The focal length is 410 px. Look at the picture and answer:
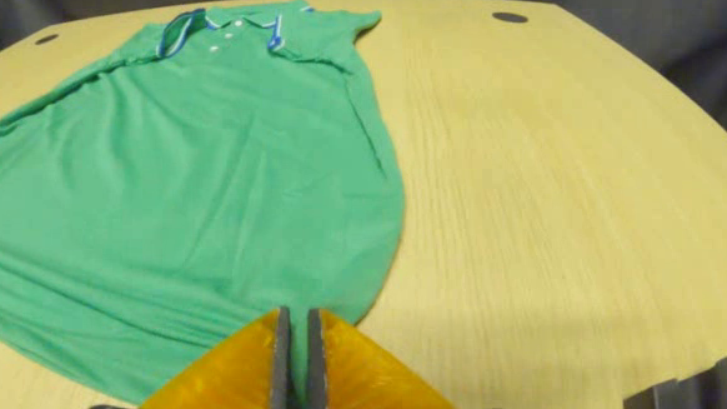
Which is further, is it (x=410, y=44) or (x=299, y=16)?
(x=299, y=16)

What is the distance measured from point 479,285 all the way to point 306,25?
409 millimetres

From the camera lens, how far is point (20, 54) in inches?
19.30

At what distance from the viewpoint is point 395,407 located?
94 millimetres

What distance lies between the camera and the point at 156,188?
8.95 inches

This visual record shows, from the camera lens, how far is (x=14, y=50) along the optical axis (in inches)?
20.35

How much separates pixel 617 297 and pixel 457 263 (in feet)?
0.294

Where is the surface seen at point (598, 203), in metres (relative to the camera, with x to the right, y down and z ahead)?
(0.146, 0.005, 0.216)

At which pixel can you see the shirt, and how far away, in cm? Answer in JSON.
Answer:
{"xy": [202, 176], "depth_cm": 23.7}

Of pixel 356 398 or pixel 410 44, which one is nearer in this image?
pixel 356 398

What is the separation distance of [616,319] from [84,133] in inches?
15.64

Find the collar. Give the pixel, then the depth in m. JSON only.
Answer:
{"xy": [234, 29], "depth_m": 0.454}

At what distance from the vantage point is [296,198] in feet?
0.738

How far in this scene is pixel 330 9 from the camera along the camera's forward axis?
0.534m

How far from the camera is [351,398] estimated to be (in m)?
0.098

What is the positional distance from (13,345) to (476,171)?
0.943 feet

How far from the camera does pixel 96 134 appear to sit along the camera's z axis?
0.887 ft

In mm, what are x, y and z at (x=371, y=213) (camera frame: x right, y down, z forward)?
(4, 5, 214)

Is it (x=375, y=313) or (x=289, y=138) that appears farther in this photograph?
(x=289, y=138)
